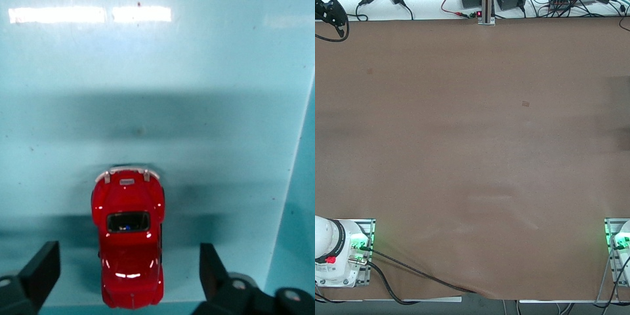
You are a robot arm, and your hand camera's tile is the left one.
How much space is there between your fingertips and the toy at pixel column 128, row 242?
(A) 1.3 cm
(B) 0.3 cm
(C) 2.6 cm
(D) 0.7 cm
(C) 2.6 cm
